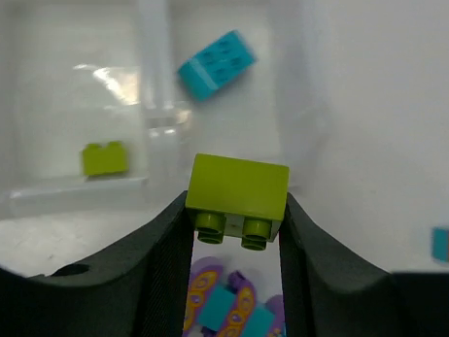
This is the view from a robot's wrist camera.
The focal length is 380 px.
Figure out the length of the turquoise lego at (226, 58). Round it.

roughly 6 cm

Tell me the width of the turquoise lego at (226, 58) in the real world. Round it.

roughly 3 cm

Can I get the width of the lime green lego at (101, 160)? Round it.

roughly 2 cm

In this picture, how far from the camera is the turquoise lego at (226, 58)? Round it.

roughly 30 cm

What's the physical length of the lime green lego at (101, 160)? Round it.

roughly 3 cm

